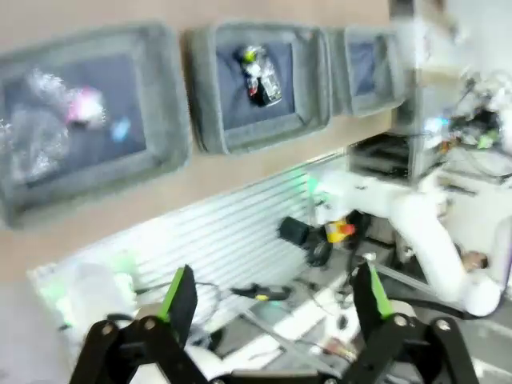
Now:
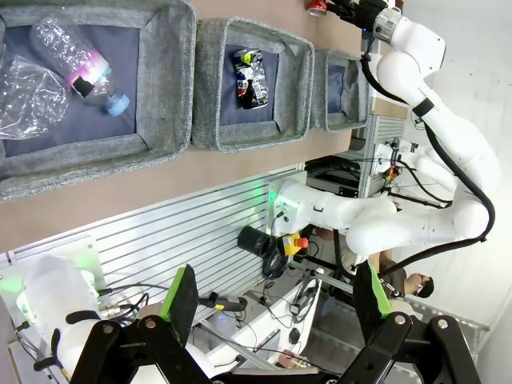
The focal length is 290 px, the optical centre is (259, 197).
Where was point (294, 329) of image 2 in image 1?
[342, 315]
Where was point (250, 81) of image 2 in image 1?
[258, 78]
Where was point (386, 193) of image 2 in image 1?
[439, 168]
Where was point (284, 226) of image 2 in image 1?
[327, 213]
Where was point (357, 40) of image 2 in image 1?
[383, 14]
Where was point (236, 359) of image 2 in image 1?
[279, 348]
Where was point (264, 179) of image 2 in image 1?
[301, 168]
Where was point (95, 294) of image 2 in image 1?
[131, 295]
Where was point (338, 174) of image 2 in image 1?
[391, 151]
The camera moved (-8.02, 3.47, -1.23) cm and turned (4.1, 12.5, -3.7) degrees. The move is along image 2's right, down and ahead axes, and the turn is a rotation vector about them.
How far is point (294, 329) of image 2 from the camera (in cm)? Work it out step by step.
Same point in image 1: (342, 315)
Lens distortion: too large to triangulate
Estimated depth ≈ 124.0 cm
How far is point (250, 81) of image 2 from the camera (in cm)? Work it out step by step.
Same point in image 1: (258, 78)
Lens distortion: too large to triangulate
Estimated depth ≈ 51.4 cm
